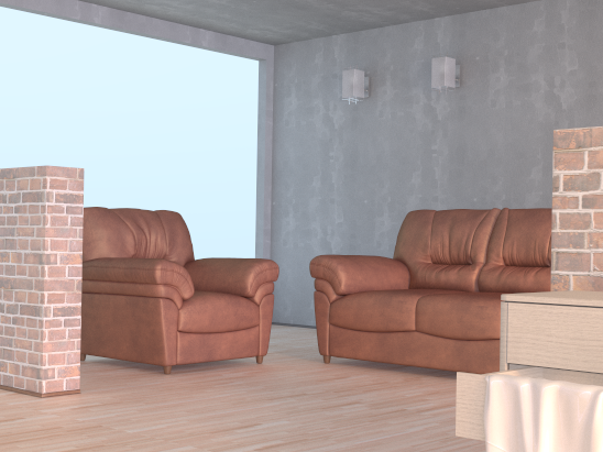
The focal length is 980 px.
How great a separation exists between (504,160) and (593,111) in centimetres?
75

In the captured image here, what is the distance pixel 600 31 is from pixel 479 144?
3.90 ft

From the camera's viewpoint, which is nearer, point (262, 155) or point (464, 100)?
point (464, 100)

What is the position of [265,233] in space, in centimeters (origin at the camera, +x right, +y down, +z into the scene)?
(-31, 7, 862)

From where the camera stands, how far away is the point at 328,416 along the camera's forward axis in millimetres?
4085

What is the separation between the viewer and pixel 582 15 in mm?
6638

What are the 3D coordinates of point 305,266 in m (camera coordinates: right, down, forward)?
(0.03, 0.35, 8.36)

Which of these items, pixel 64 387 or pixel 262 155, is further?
pixel 262 155

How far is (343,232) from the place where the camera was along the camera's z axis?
8070mm

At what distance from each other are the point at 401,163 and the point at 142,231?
2.51m

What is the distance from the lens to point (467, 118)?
7.27 meters

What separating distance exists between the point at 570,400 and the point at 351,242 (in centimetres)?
609

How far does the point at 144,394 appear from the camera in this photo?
181 inches

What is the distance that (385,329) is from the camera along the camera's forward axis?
552 centimetres

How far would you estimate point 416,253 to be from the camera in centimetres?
625

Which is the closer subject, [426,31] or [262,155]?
[426,31]

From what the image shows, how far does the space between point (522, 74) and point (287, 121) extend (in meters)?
2.34

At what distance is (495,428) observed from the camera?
6.68 feet

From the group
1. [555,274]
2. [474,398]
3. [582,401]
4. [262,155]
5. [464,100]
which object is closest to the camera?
[582,401]

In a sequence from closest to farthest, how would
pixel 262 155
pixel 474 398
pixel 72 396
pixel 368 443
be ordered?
pixel 474 398 → pixel 368 443 → pixel 72 396 → pixel 262 155

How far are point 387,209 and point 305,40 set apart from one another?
1.74 meters

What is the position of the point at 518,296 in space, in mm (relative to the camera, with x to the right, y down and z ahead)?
(508, 165, 2266)

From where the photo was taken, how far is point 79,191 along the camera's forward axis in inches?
181
